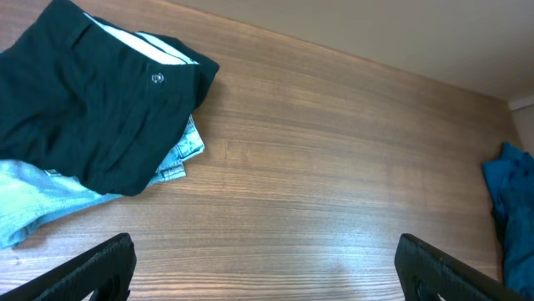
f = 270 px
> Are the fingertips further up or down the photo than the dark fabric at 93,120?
down
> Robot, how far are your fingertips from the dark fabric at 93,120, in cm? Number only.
34.9
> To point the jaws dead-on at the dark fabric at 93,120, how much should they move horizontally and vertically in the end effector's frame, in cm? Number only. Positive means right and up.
-22.7, -4.7
